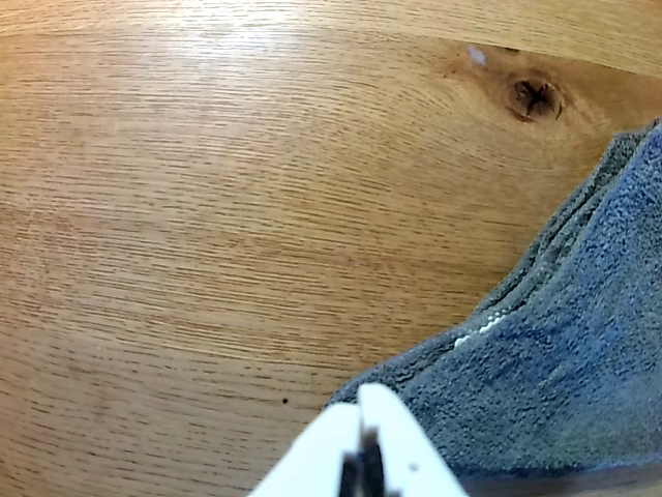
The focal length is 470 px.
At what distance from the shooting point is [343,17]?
0.154 meters

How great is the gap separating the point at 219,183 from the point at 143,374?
0.059 meters

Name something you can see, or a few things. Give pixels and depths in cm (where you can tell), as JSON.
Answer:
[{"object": "desk", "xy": [207, 207], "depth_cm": 13.2}, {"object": "knot", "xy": [534, 95], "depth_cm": 14.7}, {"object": "cloth", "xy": [560, 362]}]

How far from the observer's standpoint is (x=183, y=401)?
11.6cm

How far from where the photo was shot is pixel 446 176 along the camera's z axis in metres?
0.137

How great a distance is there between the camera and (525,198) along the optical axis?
135 mm

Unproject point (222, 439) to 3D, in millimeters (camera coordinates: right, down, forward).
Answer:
(-26, 54, 113)

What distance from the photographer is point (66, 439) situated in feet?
0.362

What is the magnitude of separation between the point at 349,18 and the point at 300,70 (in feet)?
0.099

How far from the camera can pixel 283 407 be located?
11.7cm

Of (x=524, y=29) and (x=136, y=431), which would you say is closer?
(x=136, y=431)

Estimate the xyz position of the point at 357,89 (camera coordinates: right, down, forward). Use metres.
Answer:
(0.011, -0.046, 0.145)

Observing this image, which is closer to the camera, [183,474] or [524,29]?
[183,474]

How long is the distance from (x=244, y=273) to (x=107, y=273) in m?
0.041

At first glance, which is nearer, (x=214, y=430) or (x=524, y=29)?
(x=214, y=430)

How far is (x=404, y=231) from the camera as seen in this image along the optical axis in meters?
0.131

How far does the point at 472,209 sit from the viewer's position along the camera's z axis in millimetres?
134

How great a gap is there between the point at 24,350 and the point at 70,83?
0.309ft
